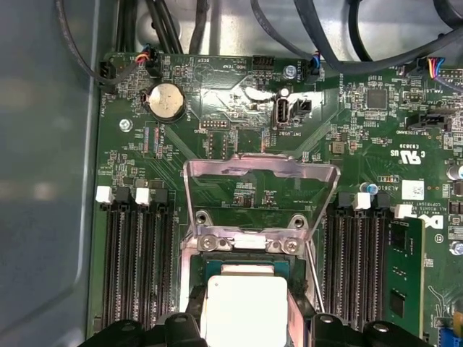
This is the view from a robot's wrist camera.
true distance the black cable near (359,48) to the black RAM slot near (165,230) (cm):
15.9
